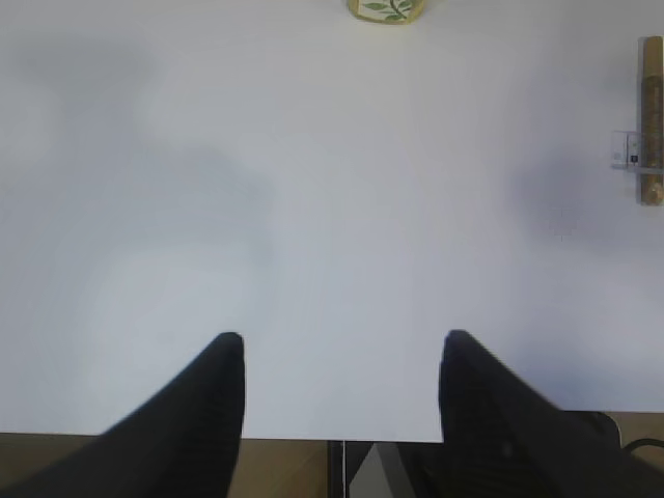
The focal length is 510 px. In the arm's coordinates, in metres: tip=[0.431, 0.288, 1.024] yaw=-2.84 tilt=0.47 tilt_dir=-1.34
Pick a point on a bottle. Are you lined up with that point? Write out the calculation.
Bottle: at (388, 16)
Where the gripper would land: (323, 310)
Gap right in the image ≈ 0.047 m
Gap up in the image ≈ 0.221 m
Image right, in the arm's axes = (cos(yaw), sin(yaw)) = (cos(-2.84), sin(-2.84)) = (-0.955, -0.297)
Image up, in the arm's axes = (-sin(yaw), cos(yaw)) = (0.297, -0.955)
Move = gap right · image right + gap up · image up = 0.047 · (-0.955, -0.297) + 0.221 · (0.297, -0.955) = (0.021, -0.225) m
Target = tip + move = (0.431, 0.288) + (0.021, -0.225) = (0.452, 0.063) m
Length of the move = √(0.021² + (-0.225)²) = 0.226 m
Lined up (within 0.02 m)? 0.226 ≥ 0.02, so no
